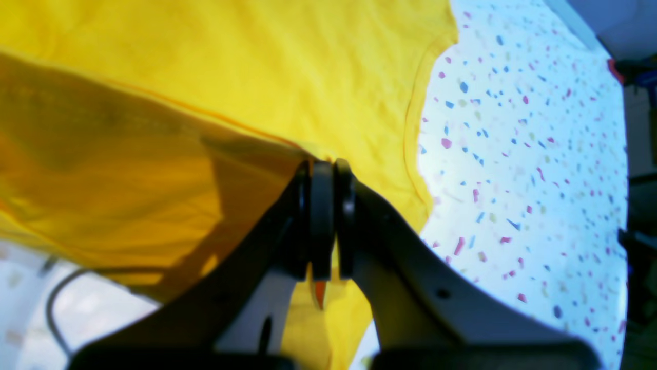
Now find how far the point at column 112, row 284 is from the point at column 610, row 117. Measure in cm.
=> 68.5
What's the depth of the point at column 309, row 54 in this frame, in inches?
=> 9.4
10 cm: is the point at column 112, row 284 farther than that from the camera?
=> Yes.
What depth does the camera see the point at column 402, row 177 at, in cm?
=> 25.4
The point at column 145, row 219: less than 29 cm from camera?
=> Yes.
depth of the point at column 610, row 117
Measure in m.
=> 0.462
